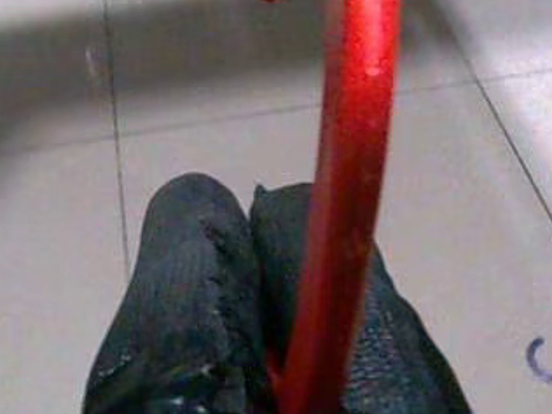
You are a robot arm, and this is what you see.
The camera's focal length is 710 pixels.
[request] How far is the spot at <535, 385> from where the picture was taken? Roughly is fine. Don't use digits.
[reply] eight hundred ten millimetres
[request] Which of these is closer to the viewer: the spot at <198, 229> or the spot at <203, 126>?
[reply] the spot at <198, 229>
[request] What's the range from the camera to the spot at <505, 210>? Roughly is fine. Don't use digits.
[reply] nine hundred thirty millimetres
[request] Now find how far the spot at <203, 126> is from the spot at <505, 210>. Roughly is fine. Don't use digits.
[reply] four hundred seventeen millimetres
